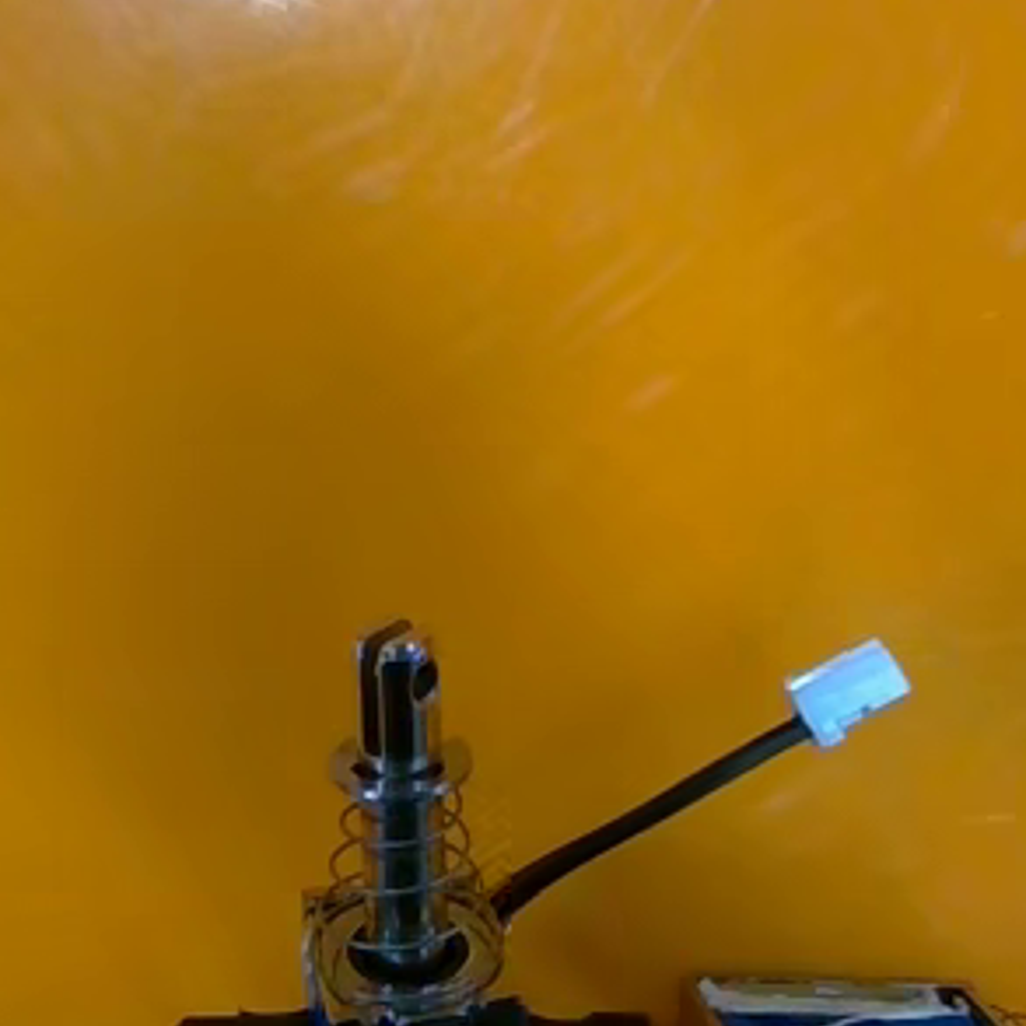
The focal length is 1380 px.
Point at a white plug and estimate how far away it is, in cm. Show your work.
Position in the image: (852, 691)
Edge pixels: (801, 721), (891, 659)
Size in pixels = √((891 - 801)² + (721 - 659)²) = 109 px
True size ≈ 1.0 cm
Distance = focal length × true size / size in pixels = 1380 × 1.0 / 109 = 12.7 cm
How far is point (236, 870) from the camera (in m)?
0.131
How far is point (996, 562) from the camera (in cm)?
13.0
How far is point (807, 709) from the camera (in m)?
0.131
